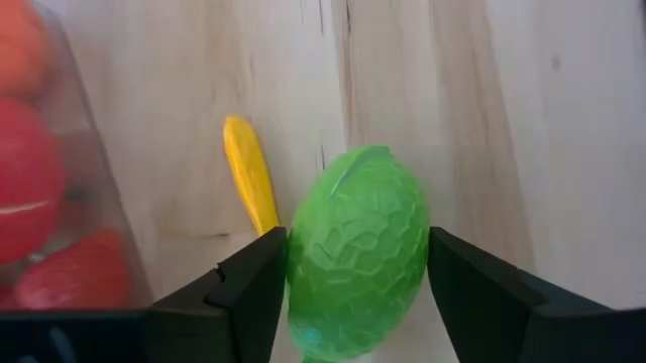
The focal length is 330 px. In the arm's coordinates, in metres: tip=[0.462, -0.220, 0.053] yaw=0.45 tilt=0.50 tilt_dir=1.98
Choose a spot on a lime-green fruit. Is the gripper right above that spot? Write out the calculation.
Lime-green fruit: at (357, 242)
Where the gripper would land: (355, 241)
Error right in the picture ~ -0.001 m
Error up in the picture ~ 0.000 m
Picture right, in the arm's axes = (cos(yaw), sin(yaw)) = (cos(0.45), sin(0.45)) = (0.900, 0.435)
Picture up, in the arm's axes = (-sin(yaw), cos(yaw)) = (-0.435, 0.900)
Move = error right * picture right + error up * picture up = -0.001 * (0.900, 0.435) + 0.000 * (-0.435, 0.900) = (-0.001, 0.000) m
Target = tip + move = (0.462, -0.220) + (-0.001, 0.000) = (0.461, -0.220) m
Distance to move = sqrt((-0.001)**2 + 0.000**2) = 0.001 m
Lined up (within 0.02 m)? 0.001 < 0.02, so yes
